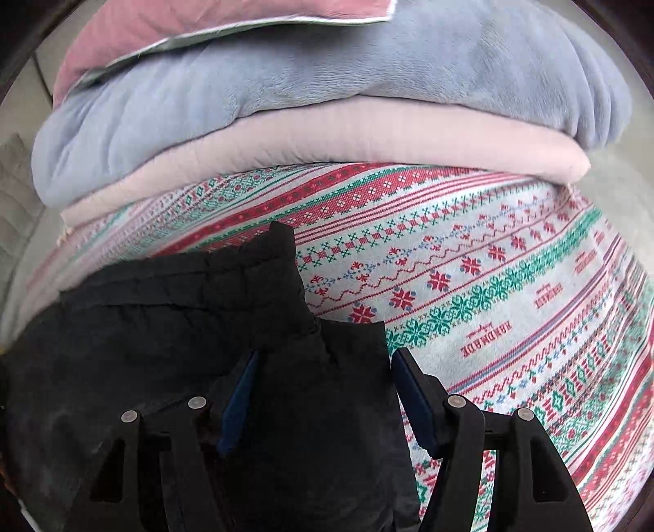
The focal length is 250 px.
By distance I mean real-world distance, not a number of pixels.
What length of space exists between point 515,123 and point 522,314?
0.20 metres

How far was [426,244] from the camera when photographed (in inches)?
7.91

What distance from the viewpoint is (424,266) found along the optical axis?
0.633ft

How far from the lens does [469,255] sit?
0.630 feet

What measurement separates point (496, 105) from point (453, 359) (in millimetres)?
236

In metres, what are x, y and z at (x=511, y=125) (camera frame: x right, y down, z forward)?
(0.197, -0.165, 0.173)

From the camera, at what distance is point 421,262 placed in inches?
7.65

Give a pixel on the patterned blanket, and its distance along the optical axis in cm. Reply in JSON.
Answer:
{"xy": [510, 287], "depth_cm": 17.5}

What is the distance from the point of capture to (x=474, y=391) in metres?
0.14

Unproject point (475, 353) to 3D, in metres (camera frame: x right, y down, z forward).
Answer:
(0.110, 0.051, 0.156)

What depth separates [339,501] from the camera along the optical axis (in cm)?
8.7

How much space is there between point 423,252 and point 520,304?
9.9 cm

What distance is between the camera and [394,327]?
0.17 meters

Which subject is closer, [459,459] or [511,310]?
[459,459]

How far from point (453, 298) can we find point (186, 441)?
0.620 ft

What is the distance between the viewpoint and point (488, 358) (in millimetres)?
153
